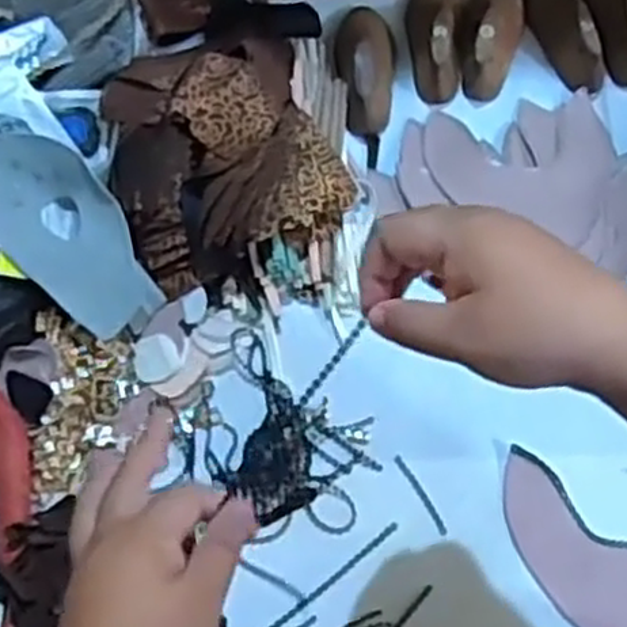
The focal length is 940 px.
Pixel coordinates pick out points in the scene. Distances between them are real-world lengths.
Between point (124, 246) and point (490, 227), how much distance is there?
0.40 metres

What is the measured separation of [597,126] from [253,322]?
351 millimetres

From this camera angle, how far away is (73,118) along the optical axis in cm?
78.7

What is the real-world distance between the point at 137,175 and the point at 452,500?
34.1cm

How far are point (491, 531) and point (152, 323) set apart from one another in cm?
29.7

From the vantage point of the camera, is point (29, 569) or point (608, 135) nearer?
point (29, 569)

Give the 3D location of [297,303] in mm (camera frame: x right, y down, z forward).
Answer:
(-11, -8, 746)

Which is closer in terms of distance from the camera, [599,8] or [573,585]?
[573,585]

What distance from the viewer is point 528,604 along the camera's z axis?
0.64 m

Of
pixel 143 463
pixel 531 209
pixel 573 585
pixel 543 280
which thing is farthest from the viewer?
pixel 531 209

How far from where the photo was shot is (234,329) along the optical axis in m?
0.74

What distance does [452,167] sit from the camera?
2.596ft

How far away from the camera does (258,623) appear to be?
2.096 feet

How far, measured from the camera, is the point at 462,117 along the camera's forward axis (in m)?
0.82

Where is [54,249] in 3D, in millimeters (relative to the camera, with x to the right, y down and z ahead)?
(-190, -49, 728)

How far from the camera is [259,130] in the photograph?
743 millimetres

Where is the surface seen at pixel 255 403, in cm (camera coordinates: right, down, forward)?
(-4.2, 6.8, 72.1)

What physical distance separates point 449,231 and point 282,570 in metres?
0.34

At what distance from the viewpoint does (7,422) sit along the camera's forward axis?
27.52 inches

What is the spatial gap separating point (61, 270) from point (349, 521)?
0.28m

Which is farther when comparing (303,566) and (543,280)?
(303,566)

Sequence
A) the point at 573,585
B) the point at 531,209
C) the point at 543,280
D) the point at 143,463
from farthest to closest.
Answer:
the point at 531,209
the point at 573,585
the point at 143,463
the point at 543,280

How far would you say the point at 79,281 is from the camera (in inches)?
28.42
